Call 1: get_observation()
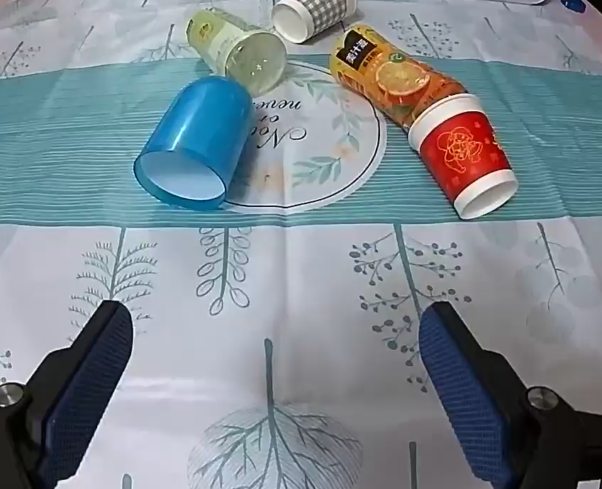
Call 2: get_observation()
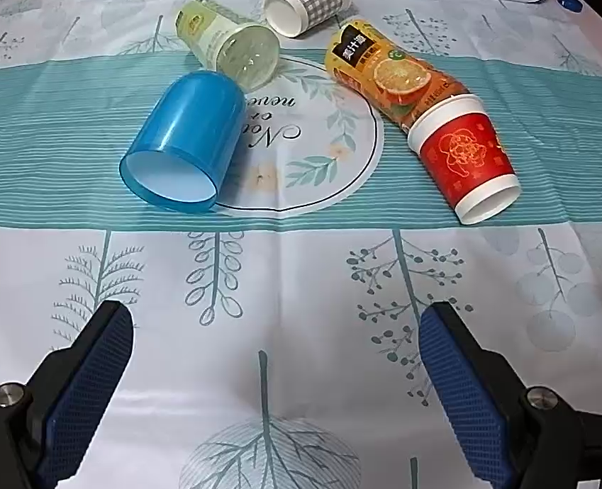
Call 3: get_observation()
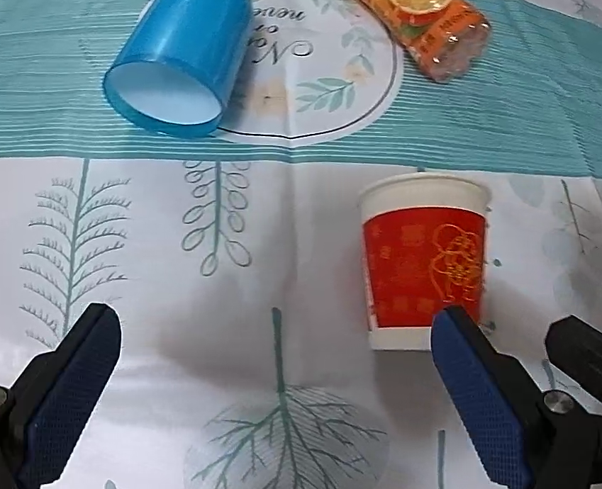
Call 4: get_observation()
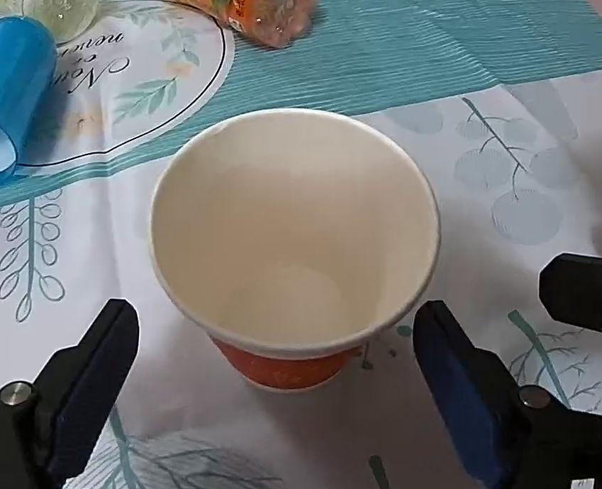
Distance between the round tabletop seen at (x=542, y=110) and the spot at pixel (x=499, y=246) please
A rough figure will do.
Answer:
12 centimeters.
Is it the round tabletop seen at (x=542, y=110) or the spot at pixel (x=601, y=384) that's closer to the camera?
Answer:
The spot at pixel (x=601, y=384).
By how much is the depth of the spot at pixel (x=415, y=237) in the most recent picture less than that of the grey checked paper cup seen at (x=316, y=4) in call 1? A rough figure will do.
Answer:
31 centimeters.
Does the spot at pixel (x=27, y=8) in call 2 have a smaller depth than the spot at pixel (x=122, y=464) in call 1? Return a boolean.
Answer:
False
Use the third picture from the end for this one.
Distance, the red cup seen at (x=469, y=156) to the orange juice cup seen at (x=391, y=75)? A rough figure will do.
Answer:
10 centimeters.
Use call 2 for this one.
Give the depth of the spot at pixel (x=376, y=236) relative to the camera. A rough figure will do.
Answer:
31 centimeters.
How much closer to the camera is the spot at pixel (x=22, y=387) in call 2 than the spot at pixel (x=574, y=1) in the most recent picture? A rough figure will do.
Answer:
28 centimeters.
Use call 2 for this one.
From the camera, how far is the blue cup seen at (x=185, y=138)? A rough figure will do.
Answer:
27 centimeters.
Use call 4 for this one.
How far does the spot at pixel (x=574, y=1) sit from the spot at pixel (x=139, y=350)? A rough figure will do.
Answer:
51 centimeters.
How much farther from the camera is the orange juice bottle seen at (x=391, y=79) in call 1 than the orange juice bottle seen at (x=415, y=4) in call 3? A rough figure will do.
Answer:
8 centimeters.
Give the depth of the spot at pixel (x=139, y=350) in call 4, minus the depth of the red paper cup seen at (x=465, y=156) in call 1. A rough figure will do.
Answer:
-14 centimeters.
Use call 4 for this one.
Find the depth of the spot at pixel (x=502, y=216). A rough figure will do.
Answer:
20 centimeters.
